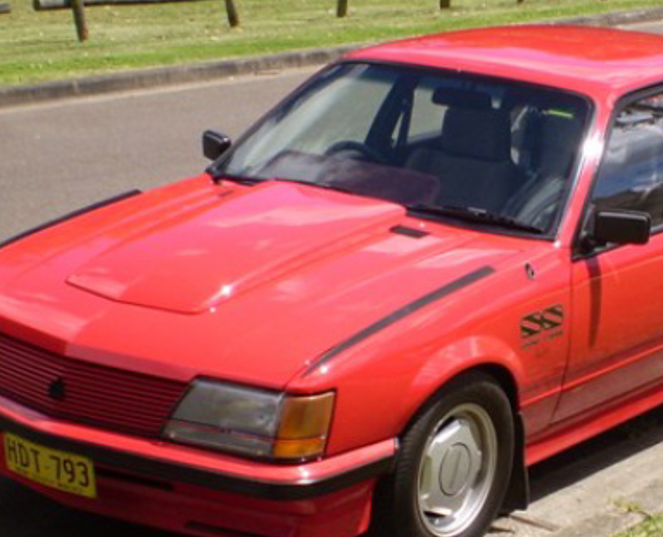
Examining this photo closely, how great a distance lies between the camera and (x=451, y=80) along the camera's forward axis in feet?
20.6

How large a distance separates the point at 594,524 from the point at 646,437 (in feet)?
4.00

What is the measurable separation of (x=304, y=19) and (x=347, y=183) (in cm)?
2016

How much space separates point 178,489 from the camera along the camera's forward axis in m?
4.84

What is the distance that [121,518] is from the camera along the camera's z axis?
16.6ft

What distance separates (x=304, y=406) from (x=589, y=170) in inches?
66.8

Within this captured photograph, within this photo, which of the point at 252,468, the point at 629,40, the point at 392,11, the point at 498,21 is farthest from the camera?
the point at 392,11

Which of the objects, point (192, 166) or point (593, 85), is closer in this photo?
point (593, 85)

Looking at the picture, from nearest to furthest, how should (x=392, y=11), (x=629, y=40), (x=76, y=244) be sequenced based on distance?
(x=76, y=244) < (x=629, y=40) < (x=392, y=11)

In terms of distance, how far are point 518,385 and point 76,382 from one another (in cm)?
143

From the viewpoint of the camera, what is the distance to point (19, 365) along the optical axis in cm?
516

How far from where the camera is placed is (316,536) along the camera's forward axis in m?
4.85

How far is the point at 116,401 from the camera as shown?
4.92 m

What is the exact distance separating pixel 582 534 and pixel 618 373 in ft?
2.58

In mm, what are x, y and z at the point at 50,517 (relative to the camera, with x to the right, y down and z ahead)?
(-948, 841, 5651)

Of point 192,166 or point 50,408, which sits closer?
point 50,408

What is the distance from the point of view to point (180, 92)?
16.3m

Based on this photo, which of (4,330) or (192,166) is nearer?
(4,330)

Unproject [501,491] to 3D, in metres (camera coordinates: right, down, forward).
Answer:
(0.56, 0.73, 5.42)

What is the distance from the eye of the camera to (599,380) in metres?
5.88

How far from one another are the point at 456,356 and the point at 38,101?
1104cm

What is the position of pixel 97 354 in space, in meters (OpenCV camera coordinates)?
(-0.69, 0.26, 4.95)

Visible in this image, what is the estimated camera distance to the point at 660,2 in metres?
25.4
